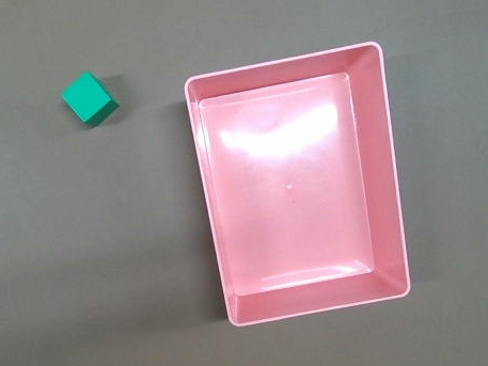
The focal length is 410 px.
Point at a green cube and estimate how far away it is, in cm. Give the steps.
Position in the image: (87, 96)
Edge pixels: (75, 112), (103, 87)
Span in pixels = sqrt((103 - 75)^2 + (112 - 87)^2) = 38 px
Actual span ≈ 5.1 cm
Distance = focal length * actual span / span in pixels = 410 * 5.1 / 38 = 55.0 cm
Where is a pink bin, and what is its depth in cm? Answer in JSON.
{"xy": [294, 133], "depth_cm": 59.9}
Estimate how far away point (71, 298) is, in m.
0.65
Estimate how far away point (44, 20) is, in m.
0.58
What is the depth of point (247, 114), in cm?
59.5
